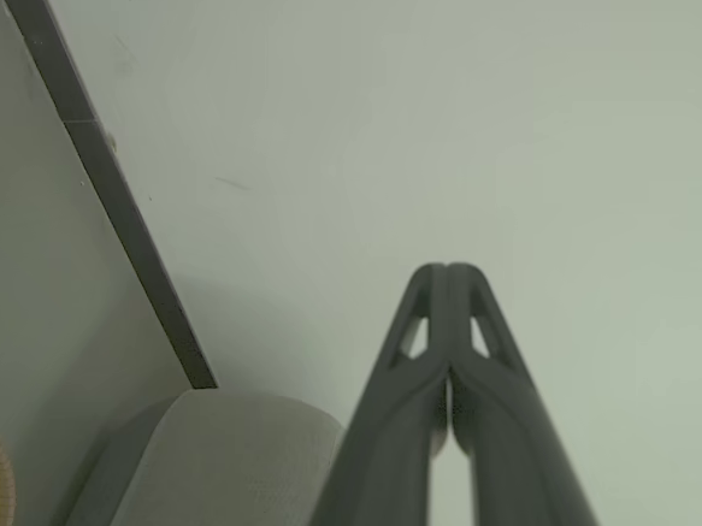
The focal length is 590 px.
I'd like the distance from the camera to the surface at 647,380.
52.3 cm.
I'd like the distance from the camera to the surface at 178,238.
59.8 cm.
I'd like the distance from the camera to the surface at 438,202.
48.8 cm.
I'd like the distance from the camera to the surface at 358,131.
47.7 cm.
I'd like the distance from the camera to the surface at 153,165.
55.6 cm.
